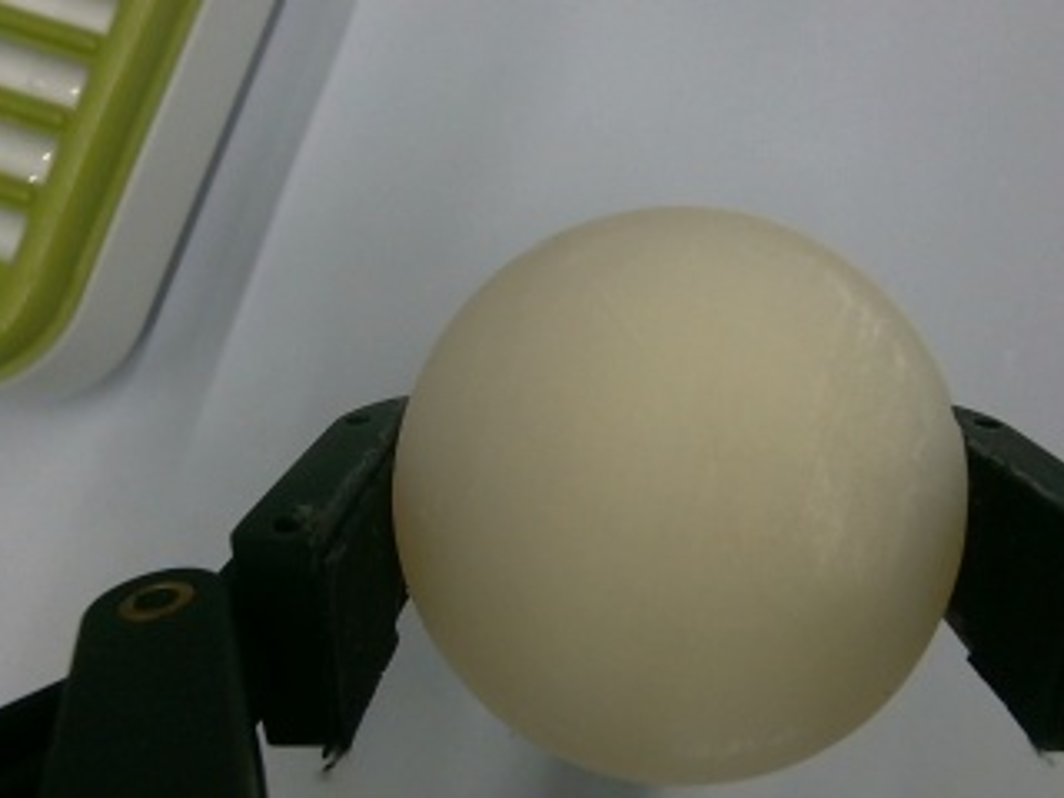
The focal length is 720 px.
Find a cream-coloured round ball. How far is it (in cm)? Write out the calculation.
Position in the image: (679, 487)
Endpoints: (397, 497), (965, 497)
Apparent size = 965 - 397 = 568 px
Actual size ≈ 6.2 cm
Distance from the camera = focal length * actual size / apparent size = 720 * 6.2 / 568 = 7.9 cm
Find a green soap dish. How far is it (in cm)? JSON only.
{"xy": [14, 270], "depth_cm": 12.0}
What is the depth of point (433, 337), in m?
0.156
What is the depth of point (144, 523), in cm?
15.1
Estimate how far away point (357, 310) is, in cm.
15.6
